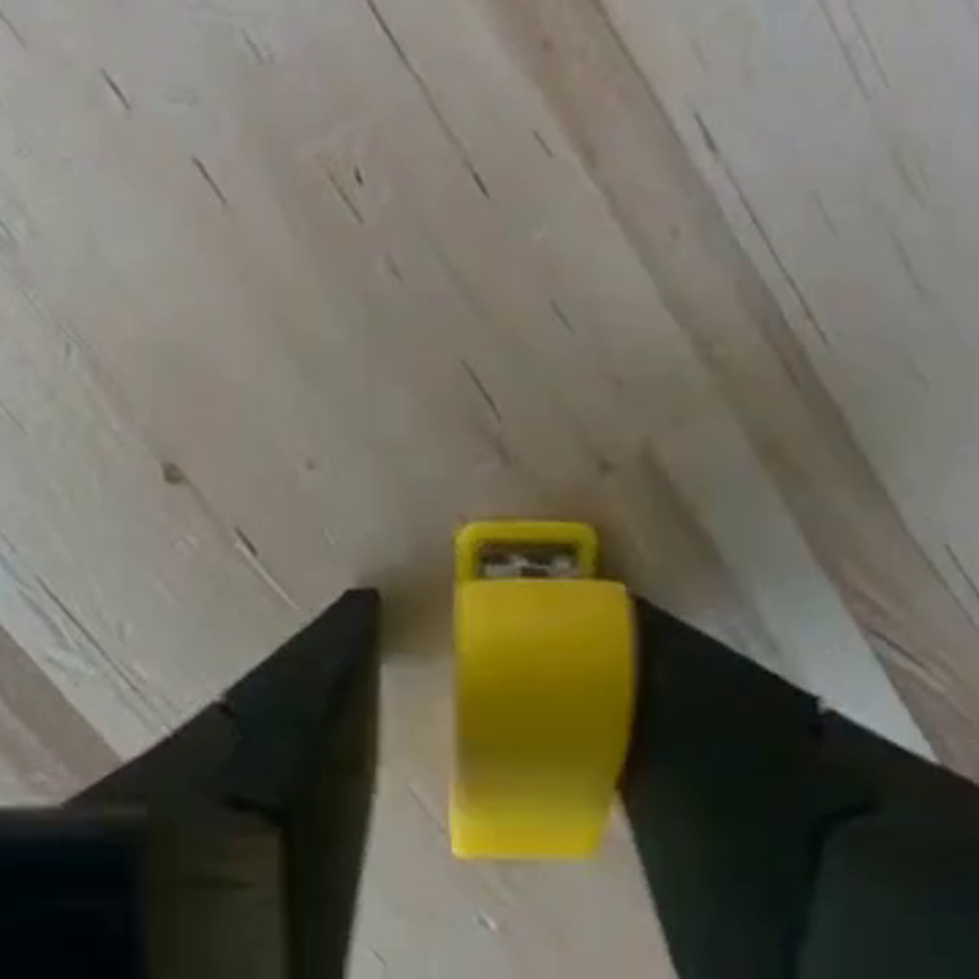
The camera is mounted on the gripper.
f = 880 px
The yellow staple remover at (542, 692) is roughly 1.8 cm across.
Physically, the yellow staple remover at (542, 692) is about 3.6 cm in length.
